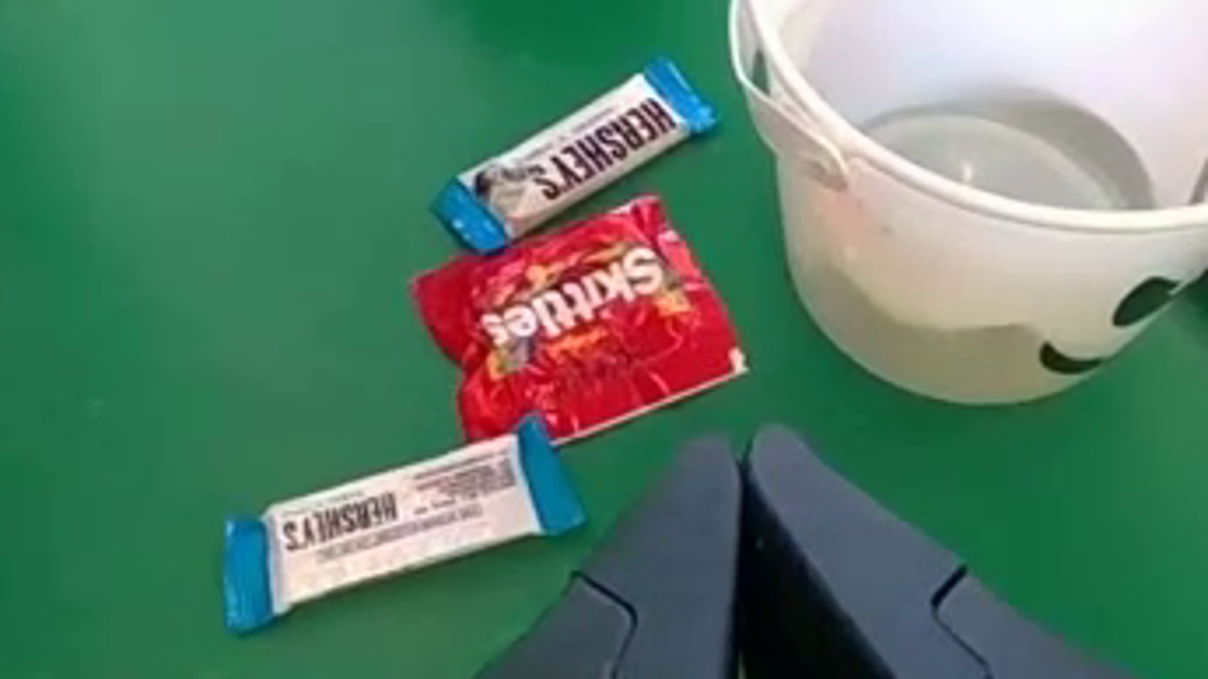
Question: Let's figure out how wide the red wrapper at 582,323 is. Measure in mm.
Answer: Around 77 millimetres.

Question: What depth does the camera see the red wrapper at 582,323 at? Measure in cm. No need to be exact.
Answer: Around 34 centimetres.

